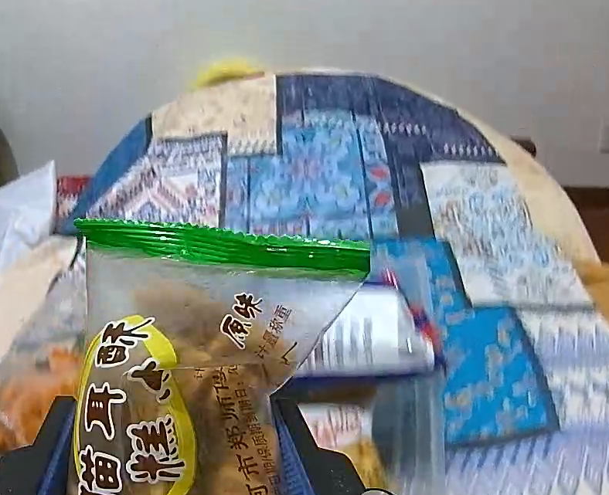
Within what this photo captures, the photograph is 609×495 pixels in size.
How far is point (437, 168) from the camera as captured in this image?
1.746 ft

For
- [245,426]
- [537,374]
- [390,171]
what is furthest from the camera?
[390,171]

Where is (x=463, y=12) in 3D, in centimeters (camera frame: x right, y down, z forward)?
(50.0, -67.1, 122.2)

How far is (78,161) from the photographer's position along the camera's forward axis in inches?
61.93

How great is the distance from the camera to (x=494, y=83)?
133.6cm

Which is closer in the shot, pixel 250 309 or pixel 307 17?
pixel 250 309

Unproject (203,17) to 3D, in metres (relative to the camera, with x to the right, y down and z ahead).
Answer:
(-0.257, -0.687, 1.284)

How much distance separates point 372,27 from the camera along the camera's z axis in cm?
127.9

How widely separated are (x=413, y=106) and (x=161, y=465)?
627 millimetres

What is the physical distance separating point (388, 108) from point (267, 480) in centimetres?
58.8

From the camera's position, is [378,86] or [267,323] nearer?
[267,323]

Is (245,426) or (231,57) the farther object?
(231,57)

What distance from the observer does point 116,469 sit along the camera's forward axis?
3.34 inches

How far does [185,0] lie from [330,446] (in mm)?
1380

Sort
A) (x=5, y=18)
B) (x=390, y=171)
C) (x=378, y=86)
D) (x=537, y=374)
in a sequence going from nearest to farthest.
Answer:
(x=537, y=374) → (x=390, y=171) → (x=378, y=86) → (x=5, y=18)

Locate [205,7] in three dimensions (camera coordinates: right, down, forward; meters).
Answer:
(-0.248, -0.713, 1.267)

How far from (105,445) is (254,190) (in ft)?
1.533

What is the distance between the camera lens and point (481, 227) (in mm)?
477

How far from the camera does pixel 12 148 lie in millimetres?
1541

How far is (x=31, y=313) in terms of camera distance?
0.417 meters

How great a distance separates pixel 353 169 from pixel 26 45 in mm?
1370

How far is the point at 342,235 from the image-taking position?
0.503 metres

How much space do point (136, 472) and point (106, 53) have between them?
1540 mm
